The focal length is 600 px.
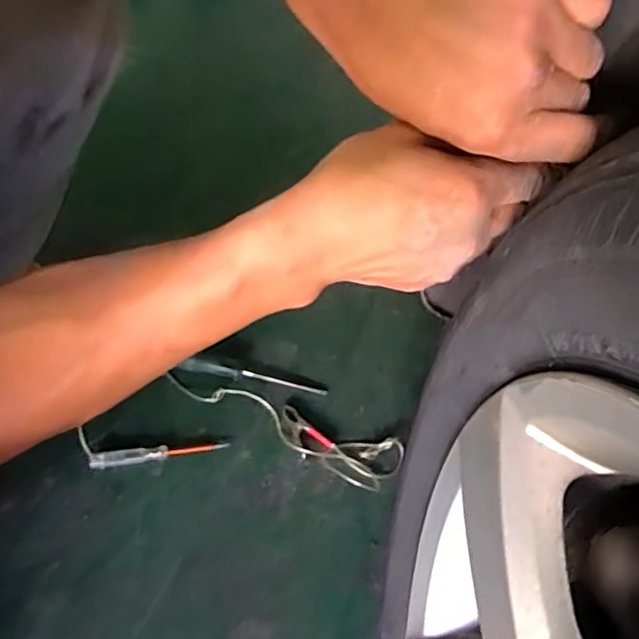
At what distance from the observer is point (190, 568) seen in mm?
580

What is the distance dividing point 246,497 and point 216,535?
47 millimetres

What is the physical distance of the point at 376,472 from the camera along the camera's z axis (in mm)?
639

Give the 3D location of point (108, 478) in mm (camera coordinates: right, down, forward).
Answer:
(-216, 164, 621)

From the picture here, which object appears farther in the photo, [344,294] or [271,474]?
[344,294]

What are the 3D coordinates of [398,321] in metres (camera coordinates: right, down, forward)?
(0.104, 0.004, 0.783)

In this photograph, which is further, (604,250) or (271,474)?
(271,474)

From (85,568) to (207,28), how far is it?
3.796ft

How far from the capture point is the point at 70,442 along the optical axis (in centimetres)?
65.9

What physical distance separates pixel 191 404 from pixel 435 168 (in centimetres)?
46.6

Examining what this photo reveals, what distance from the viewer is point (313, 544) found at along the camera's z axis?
23.61 inches

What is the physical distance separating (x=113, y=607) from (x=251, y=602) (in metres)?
0.13

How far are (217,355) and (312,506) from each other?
0.20 meters

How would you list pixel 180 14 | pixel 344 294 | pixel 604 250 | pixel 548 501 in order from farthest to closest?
pixel 180 14, pixel 344 294, pixel 548 501, pixel 604 250

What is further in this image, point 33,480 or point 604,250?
point 33,480

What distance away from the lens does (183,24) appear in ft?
4.40

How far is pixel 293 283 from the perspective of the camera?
30.1 centimetres

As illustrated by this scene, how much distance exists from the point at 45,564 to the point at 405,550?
35.3 cm

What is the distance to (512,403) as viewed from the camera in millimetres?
283

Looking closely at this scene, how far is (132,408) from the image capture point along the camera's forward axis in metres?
0.66

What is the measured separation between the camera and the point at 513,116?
0.25m

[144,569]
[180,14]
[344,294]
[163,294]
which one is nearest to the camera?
[163,294]

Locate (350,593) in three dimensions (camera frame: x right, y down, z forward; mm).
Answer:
(31, 265, 568)
